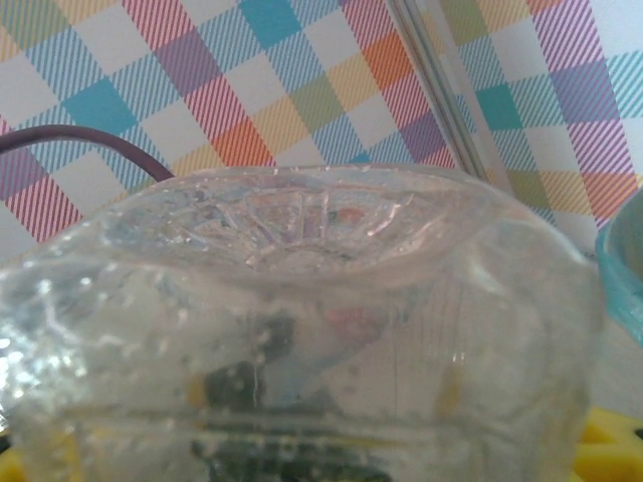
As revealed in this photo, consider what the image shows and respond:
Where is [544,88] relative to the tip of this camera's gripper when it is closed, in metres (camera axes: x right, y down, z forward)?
(0.359, -0.279, 0.527)

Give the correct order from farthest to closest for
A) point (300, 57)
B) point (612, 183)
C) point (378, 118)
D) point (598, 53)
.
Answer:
point (378, 118)
point (300, 57)
point (612, 183)
point (598, 53)

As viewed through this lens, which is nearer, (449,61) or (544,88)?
(544,88)

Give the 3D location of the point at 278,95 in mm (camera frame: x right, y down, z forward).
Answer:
(-72, -280, 752)

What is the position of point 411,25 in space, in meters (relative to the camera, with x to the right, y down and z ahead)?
(0.187, -0.429, 0.774)

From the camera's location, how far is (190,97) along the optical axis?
71.0cm

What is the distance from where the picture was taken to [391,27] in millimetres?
784

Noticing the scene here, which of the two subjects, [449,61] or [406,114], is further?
[406,114]

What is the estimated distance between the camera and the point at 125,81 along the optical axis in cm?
67.7

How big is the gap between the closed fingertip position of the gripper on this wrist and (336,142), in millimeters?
748

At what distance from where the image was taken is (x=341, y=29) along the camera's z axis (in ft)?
2.49

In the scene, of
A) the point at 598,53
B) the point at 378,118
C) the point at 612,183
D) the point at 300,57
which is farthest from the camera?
the point at 378,118

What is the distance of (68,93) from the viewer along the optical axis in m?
0.66

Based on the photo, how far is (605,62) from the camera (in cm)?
51.8

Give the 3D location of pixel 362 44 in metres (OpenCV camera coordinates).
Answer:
(0.090, -0.391, 0.775)

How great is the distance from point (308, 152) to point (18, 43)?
1.667ft

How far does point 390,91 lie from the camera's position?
31.93 inches

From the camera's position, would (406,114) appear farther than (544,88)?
Yes

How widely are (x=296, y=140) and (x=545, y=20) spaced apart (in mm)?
441

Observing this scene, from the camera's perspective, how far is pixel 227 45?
2.330ft

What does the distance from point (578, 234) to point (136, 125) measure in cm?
83.6

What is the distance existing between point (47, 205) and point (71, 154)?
9.9 centimetres

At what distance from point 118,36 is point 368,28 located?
1.500 ft

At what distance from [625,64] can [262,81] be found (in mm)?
555

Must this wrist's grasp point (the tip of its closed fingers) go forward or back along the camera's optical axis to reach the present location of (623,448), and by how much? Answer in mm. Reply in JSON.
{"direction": "back", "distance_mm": 34}

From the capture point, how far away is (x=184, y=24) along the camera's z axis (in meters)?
0.69

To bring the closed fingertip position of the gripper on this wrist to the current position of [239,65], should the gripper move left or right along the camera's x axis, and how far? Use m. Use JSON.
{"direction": "left", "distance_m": 0.143}
